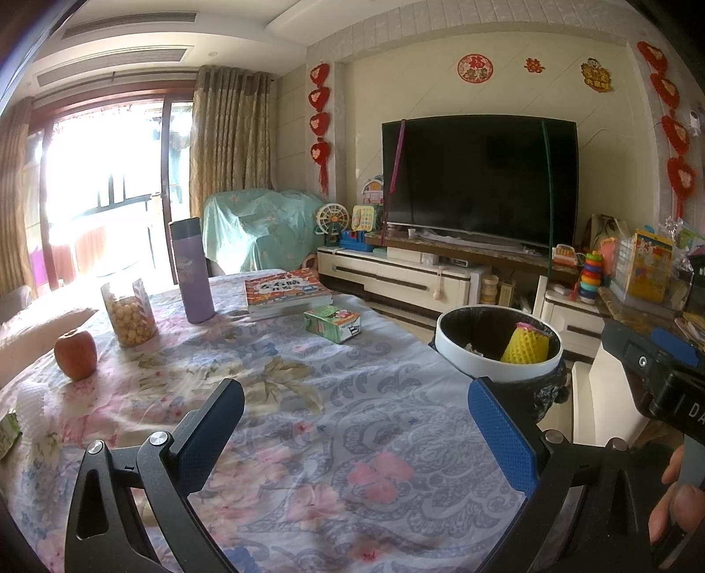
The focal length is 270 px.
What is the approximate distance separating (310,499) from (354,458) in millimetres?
54

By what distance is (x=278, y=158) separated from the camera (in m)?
2.45

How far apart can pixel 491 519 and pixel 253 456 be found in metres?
0.20

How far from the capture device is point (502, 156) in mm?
1095

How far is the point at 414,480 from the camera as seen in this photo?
179 millimetres

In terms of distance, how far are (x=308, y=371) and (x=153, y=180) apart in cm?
361.7

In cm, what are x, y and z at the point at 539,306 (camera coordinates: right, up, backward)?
(89.2, -1.7, -112.1)

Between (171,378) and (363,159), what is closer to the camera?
(171,378)

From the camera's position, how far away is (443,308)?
141.6 centimetres

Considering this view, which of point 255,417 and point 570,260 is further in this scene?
point 570,260

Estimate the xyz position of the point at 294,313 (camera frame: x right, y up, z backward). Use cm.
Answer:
(-10.9, -1.7, -47.4)

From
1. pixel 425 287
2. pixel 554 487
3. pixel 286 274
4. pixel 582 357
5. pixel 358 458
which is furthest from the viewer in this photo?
pixel 425 287

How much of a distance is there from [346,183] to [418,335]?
4.512 ft

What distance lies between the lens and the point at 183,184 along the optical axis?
6.393 ft

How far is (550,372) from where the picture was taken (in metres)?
0.27

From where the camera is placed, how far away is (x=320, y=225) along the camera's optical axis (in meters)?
1.90

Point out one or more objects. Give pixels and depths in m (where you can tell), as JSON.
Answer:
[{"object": "red cover", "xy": [287, 290], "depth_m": 0.512}, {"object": "red apple", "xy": [75, 355]}, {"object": "small green drink carton", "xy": [333, 324], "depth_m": 0.381}, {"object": "dark cap", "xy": [185, 229], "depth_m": 0.399}, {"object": "flowered pink-and-lilac tablecloth", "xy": [352, 418], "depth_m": 0.247}]

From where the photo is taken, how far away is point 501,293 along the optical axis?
124.7 cm
